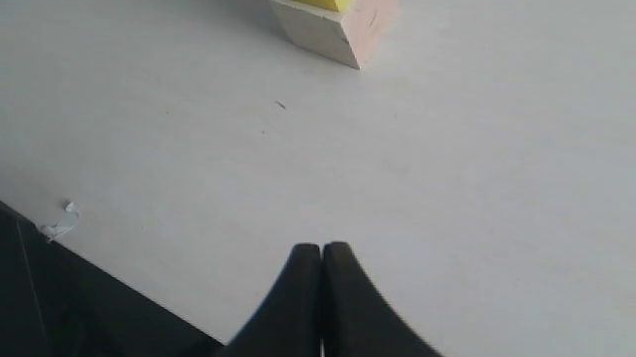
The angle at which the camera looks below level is 65 degrees.
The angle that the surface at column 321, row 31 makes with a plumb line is 1 degree.
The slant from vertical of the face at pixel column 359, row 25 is 0 degrees.
